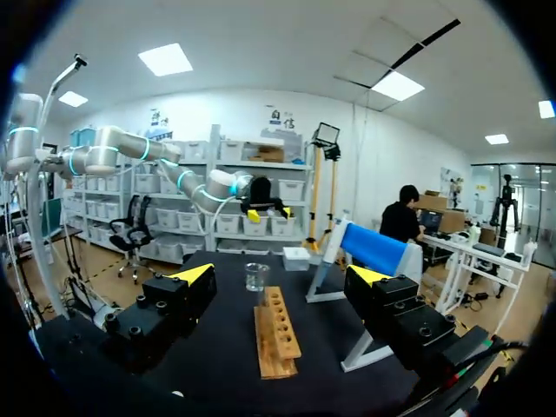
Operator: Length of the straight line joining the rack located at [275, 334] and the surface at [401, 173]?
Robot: Around 11.3 ft
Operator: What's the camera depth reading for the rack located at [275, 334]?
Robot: Around 0.9 ft
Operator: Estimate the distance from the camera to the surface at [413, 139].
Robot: Around 9.2 ft
